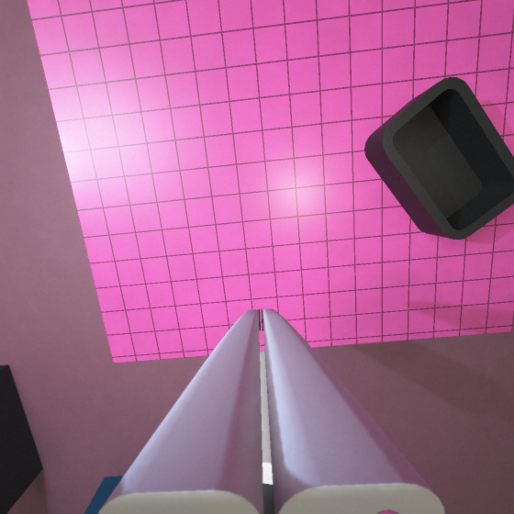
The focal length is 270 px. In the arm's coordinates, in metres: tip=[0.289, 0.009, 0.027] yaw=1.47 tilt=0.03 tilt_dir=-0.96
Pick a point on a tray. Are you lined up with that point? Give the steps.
Tray: pixel (444, 161)
Where the gripper would land: (261, 265)
Error right in the picture ~ 0.159 m
Error up in the picture ~ 0.088 m
Picture right, in the arm's axes = (cos(yaw), sin(yaw)) = (cos(1.47), sin(1.47)) = (0.101, 0.995)
Picture up, in the arm's axes = (-sin(yaw), cos(yaw)) = (-0.995, 0.101)
Move = error right * picture right + error up * picture up = 0.159 * (0.101, 0.995) + 0.088 * (-0.995, 0.101) = (-0.072, 0.167) m
Target = tip + move = (0.289, 0.009) + (-0.072, 0.167) = (0.217, 0.176) m
Distance to move = sqrt((-0.072)**2 + 0.167**2) = 0.182 m
Lined up (within 0.02 m)? 0.182 >= 0.02, so no
